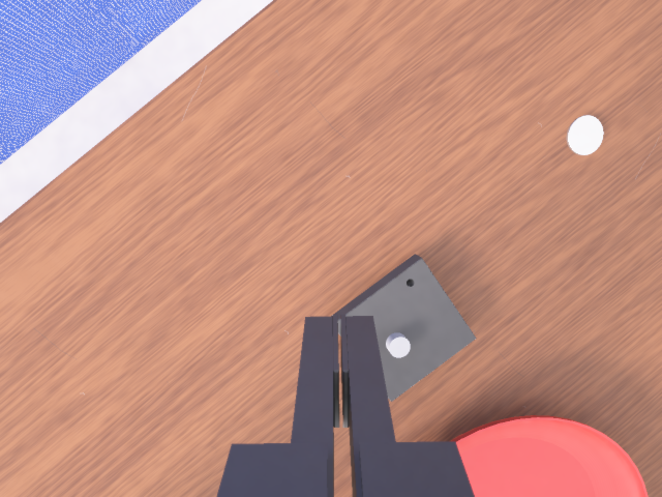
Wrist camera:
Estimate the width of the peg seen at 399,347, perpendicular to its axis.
0.5 inches

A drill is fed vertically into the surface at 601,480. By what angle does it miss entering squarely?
23 degrees

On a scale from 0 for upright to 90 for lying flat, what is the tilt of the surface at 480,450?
89 degrees

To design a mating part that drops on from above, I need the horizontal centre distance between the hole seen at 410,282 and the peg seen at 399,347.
1.5 inches

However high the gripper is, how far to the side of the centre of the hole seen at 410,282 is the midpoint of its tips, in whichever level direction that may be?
2.5 inches

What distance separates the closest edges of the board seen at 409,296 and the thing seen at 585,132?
4.6 inches

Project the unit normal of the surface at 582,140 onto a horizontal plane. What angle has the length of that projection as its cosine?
90 degrees

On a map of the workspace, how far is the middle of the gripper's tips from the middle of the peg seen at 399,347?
2.9 inches

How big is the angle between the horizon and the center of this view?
77 degrees

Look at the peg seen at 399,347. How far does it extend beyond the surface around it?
0.3 inches

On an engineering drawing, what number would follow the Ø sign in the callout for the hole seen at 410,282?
0.2 inches

